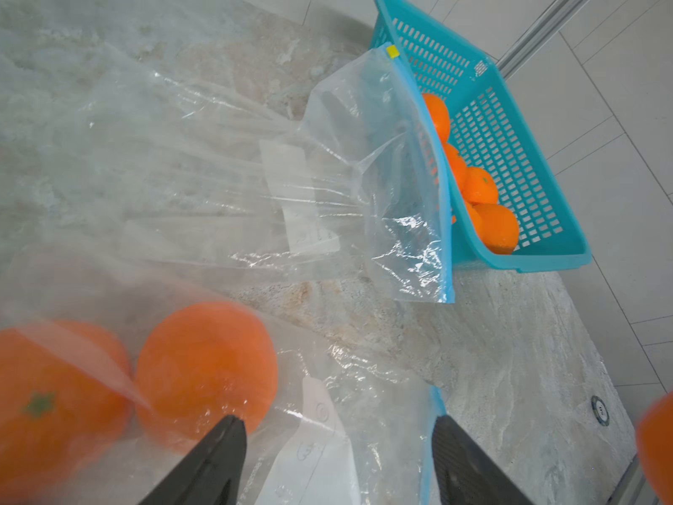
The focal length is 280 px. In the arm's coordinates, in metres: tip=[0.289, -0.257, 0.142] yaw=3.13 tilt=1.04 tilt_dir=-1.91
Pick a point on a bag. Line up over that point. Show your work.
Bag: at (200, 181)
Going straight down, the gripper lands at: (251, 420)
Gap right in the image ≈ -0.071 m
Gap up in the image ≈ 0.170 m
Image right, in the arm's axes = (cos(yaw), sin(yaw)) = (cos(3.13), sin(3.13)) = (-1.000, 0.012)
Image up, in the arm's axes = (-sin(yaw), cos(yaw)) = (-0.012, -1.000)
Move = gap right × image right + gap up × image up = -0.071 × (-1.000, 0.012) + 0.170 × (-0.012, -1.000) = (0.069, -0.171) m
Goal = tip + move = (0.289, -0.257) + (0.069, -0.171) = (0.358, -0.428) m
Length of the move = √(0.069² + (-0.171)²) = 0.184 m
Already lined up (within 0.02 m)? 0.184 ≥ 0.02, so no
